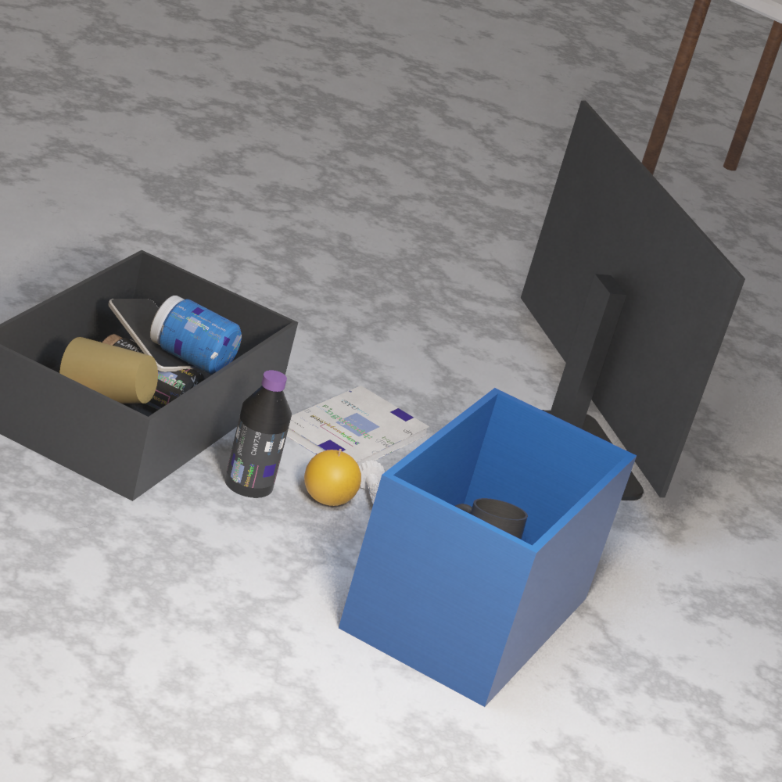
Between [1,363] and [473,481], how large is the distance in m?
0.615

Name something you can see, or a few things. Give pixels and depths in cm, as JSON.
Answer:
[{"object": "book", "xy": [356, 426], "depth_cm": 273.5}, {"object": "bottle", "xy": [260, 439], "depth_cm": 250.1}]

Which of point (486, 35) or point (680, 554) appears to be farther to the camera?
point (486, 35)

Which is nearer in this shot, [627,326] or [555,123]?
[627,326]

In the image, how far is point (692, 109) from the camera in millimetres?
4284

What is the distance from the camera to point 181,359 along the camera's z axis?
2.650 meters

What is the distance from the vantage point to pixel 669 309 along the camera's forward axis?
2.571 m

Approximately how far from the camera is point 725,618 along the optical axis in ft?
8.420

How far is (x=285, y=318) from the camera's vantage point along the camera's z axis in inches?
107.51

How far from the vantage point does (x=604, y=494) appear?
7.739 feet

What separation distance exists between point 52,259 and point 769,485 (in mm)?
1117

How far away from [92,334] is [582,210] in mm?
712

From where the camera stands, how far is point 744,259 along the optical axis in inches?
142.88

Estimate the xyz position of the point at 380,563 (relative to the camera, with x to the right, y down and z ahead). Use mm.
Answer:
(-12, 199, 2284)

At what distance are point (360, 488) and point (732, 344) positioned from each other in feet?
3.047

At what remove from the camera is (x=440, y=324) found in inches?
122.06

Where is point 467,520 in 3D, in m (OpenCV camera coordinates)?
(0.085, 0.144, 2.207)

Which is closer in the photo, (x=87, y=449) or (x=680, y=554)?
(x=87, y=449)
